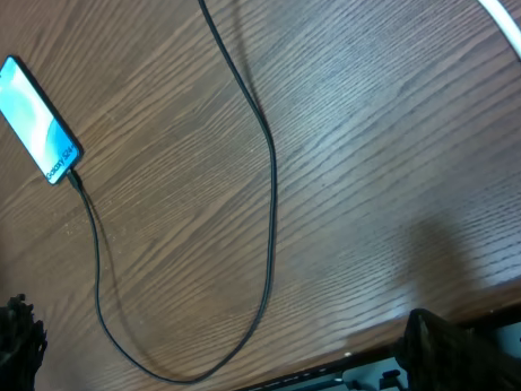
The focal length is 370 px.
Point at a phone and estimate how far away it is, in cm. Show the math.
Pixel: (23, 103)
Endpoints: (0, 69), (68, 169)
Size in pixels = sqrt((68 - 0)**2 + (169 - 69)**2) = 121 px
Real size ~ 15.8 cm
Depth = focal length * real size / size in pixels = 370 * 15.8 / 121 = 48.3 cm
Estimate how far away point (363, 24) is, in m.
0.295
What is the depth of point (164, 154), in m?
0.401
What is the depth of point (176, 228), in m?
0.417
